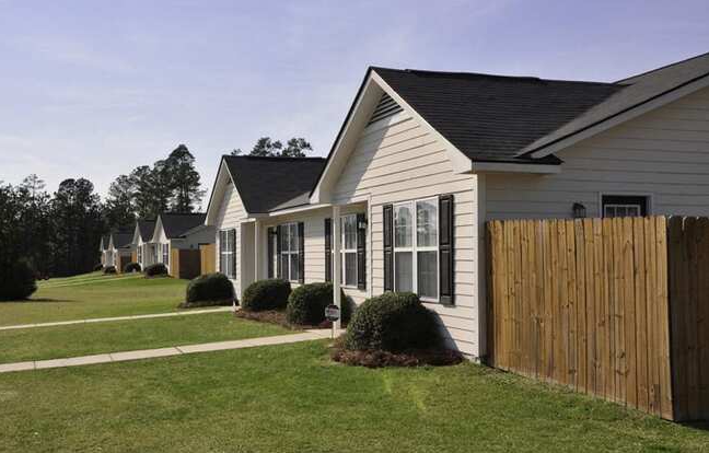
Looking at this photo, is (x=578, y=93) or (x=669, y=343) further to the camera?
(x=578, y=93)

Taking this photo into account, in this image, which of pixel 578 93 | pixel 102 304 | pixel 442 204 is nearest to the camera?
pixel 442 204

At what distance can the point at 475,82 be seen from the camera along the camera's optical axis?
13.6 m

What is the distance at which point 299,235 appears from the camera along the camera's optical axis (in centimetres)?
1972

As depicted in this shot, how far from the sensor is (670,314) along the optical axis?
6.76 metres

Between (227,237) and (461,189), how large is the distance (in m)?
16.1

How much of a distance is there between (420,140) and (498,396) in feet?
16.6

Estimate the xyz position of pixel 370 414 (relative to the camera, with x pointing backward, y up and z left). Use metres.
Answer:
(-7.81, -2.10, -0.18)

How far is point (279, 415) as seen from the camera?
7.94 meters

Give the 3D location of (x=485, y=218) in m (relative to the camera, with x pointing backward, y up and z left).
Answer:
(-9.96, 0.12, -1.87)

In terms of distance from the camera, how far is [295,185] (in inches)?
950

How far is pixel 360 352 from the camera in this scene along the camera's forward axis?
11.0 m

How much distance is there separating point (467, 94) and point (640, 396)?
701 cm

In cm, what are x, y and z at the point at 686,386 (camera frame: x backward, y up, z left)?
(-680, -156, -323)

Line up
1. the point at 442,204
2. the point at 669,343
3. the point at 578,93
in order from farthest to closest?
the point at 578,93, the point at 442,204, the point at 669,343

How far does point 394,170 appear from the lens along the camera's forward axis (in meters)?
12.9

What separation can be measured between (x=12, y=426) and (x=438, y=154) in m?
7.08

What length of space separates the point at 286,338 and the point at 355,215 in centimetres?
328

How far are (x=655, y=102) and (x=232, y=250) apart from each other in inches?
666

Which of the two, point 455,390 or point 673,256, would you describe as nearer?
point 673,256

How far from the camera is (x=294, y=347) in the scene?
503 inches

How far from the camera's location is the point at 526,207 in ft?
33.3
